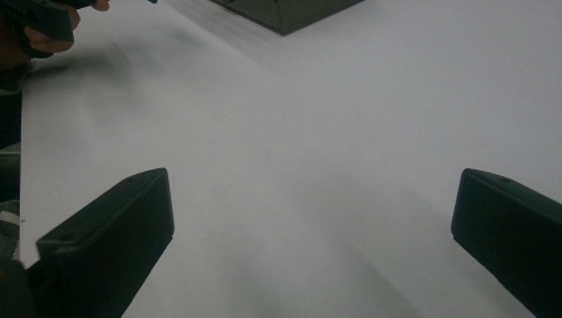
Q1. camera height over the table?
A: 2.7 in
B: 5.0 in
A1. B

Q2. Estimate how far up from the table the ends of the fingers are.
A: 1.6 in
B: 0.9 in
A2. A

